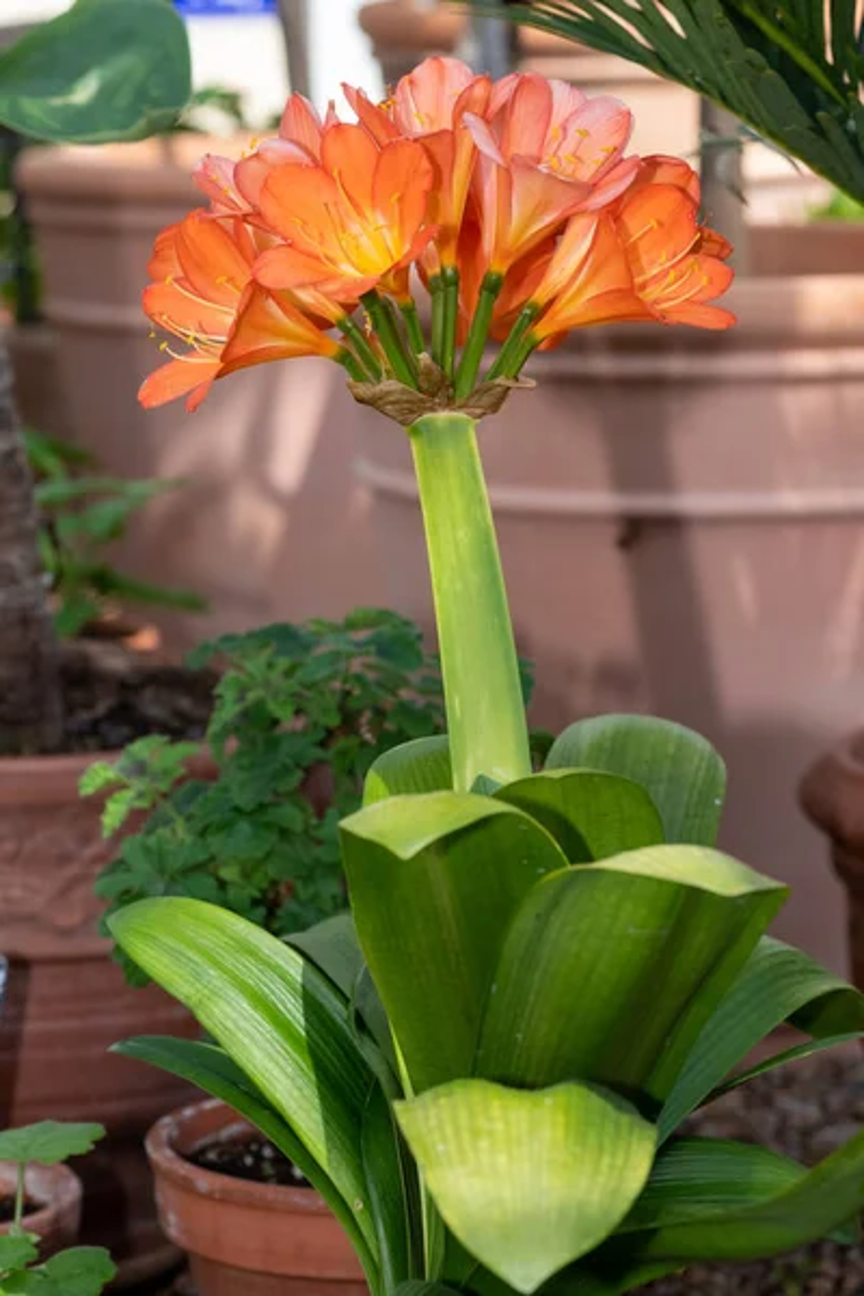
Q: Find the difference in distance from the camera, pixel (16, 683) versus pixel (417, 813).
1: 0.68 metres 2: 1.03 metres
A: 1
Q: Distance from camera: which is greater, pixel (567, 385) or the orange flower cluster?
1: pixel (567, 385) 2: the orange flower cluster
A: 1
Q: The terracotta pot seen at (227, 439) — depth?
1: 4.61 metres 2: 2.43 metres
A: 2
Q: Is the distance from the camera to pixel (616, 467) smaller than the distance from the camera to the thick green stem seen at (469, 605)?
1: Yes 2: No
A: 2
